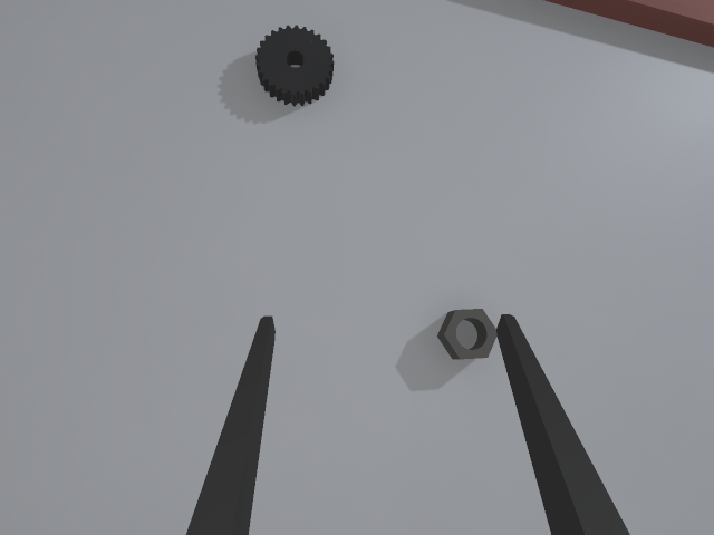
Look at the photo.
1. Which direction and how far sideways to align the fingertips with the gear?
Best guess: 3 centimeters left.
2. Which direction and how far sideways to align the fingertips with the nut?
Best guess: 4 centimeters right.
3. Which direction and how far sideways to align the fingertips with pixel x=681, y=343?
Best guess: 13 centimeters right.
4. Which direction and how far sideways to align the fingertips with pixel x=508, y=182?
Best guess: 6 centimeters right.
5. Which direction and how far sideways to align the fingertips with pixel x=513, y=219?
Best guess: 6 centimeters right.
